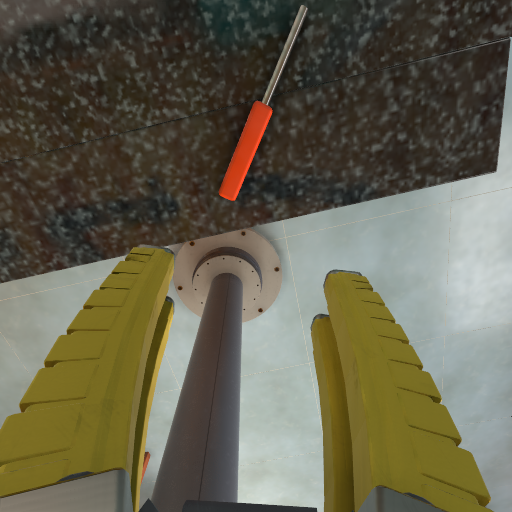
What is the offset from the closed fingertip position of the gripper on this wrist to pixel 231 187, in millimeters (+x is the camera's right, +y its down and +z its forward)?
(-27, -110, 191)

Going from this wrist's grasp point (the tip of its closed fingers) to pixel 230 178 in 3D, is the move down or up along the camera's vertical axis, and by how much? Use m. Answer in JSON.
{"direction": "up", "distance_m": 0.121}

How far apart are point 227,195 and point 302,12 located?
20.9 cm

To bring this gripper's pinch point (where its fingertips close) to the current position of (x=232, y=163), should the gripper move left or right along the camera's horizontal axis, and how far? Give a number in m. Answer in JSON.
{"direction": "left", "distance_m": 0.025}

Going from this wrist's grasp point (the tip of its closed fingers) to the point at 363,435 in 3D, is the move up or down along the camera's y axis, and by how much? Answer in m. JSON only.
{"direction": "down", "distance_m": 0.022}

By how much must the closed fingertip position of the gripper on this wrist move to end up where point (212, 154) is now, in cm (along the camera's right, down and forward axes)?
(-5.2, -15.4, 19.5)

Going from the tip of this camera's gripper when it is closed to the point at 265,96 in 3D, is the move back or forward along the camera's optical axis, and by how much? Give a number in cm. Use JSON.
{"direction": "forward", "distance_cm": 16.2}

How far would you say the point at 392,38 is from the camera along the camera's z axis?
0.992 ft

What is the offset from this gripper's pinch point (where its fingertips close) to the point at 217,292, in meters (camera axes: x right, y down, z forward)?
(-0.145, 0.119, 0.875)

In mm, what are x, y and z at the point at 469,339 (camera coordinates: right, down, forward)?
(1254, 491, 1543)

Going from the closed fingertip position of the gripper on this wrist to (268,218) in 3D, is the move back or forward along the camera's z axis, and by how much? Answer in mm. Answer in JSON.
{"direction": "forward", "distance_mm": 227}

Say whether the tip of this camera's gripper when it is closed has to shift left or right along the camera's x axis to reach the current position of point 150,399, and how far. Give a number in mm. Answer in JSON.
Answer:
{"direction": "left", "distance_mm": 36}

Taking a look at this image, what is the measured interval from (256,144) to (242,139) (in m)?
0.02

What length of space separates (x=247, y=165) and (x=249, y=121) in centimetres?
4.9

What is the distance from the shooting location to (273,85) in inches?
11.91

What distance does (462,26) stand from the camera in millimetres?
301

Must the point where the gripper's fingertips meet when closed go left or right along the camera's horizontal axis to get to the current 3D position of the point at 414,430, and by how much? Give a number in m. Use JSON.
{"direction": "right", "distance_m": 0.043}

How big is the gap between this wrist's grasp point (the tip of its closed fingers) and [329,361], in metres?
0.05

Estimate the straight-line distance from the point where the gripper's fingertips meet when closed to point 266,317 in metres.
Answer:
1.34

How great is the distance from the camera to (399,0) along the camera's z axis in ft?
0.95
